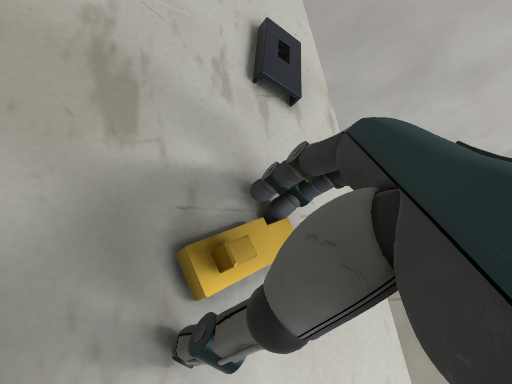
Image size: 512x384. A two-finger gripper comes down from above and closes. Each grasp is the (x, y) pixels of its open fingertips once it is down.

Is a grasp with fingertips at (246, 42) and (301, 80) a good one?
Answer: Yes

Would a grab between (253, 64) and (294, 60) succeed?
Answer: No

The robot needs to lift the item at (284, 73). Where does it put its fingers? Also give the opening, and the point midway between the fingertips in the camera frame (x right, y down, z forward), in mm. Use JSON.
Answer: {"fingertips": [[244, 58], [302, 72]], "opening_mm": 73, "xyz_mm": [18, -113, 297]}

